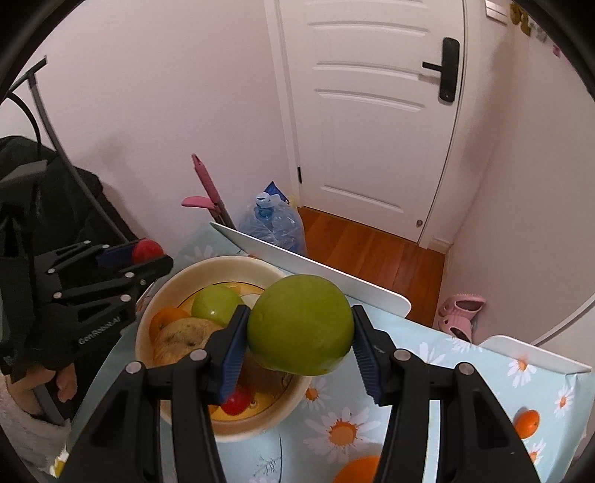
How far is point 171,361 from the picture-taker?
12.5cm

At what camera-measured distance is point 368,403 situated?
6.87 inches

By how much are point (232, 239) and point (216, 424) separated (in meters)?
0.223

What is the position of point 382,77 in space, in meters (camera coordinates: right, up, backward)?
(0.330, 0.693, -0.652)

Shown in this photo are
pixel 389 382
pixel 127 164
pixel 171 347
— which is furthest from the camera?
pixel 127 164

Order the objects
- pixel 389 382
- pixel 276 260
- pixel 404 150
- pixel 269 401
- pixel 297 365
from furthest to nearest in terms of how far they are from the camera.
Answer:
pixel 404 150 → pixel 276 260 → pixel 269 401 → pixel 297 365 → pixel 389 382

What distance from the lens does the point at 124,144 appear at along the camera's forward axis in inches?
17.65

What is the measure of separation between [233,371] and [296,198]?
1392 millimetres

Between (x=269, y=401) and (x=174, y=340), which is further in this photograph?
(x=269, y=401)

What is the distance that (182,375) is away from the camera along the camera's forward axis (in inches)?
2.47

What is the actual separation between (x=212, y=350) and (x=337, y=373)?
0.159 meters

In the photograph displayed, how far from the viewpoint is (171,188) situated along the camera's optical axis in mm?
668

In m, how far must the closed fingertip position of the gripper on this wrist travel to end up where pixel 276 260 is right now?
0.145

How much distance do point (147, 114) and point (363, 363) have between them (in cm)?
75.7

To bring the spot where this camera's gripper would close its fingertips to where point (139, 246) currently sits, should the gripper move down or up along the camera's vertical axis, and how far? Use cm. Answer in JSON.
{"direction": "up", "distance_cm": 4.3}

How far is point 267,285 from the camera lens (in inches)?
9.82

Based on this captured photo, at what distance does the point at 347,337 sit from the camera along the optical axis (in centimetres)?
9.3

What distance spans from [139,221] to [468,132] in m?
1.235

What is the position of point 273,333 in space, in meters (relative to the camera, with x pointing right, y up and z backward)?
(-0.010, -0.033, -0.090)

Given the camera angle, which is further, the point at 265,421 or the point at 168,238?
the point at 168,238

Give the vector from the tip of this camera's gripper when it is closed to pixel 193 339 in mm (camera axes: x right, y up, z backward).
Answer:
(-77, -26, -17)

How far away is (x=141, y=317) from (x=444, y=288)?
117.2cm

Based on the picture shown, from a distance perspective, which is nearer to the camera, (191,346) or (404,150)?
(191,346)

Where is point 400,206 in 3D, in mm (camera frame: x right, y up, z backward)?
(533, 244, -1091)

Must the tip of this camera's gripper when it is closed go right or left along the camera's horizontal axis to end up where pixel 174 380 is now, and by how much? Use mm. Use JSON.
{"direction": "left", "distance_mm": 43}

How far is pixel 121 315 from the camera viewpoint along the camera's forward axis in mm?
100

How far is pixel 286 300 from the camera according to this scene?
0.096 metres
